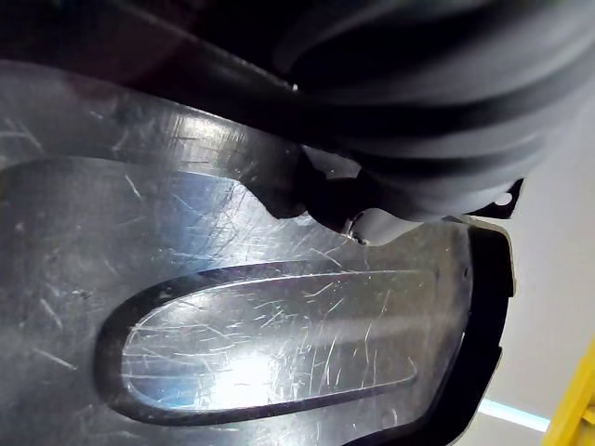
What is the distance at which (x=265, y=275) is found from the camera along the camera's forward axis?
0.110 metres

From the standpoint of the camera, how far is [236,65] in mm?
76

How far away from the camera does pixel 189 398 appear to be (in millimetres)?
100

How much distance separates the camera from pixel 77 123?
0.235 ft

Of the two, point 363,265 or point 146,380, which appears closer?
point 146,380

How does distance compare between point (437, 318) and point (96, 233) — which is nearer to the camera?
point (96, 233)

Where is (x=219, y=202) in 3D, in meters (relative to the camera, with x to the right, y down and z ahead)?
(-0.028, -0.010, 0.095)

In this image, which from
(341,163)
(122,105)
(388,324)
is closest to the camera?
(122,105)

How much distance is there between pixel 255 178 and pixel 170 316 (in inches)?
2.15

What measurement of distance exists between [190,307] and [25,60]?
7.8 cm

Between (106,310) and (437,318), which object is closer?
(106,310)

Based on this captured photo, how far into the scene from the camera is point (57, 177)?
73mm

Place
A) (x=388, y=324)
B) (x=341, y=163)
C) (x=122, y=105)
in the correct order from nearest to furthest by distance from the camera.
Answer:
(x=122, y=105) → (x=341, y=163) → (x=388, y=324)

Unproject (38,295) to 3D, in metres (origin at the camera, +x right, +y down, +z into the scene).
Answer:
(-0.071, 0.017, 0.076)

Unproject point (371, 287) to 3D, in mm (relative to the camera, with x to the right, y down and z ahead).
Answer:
(34, 28, 139)

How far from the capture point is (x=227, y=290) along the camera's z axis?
0.103m

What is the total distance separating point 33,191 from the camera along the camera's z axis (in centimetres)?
7.2

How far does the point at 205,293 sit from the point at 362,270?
72 mm

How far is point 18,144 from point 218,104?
0.049 metres

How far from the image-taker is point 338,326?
13.3cm

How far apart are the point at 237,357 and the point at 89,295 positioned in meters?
0.053

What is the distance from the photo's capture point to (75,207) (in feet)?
0.252

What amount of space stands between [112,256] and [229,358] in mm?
54
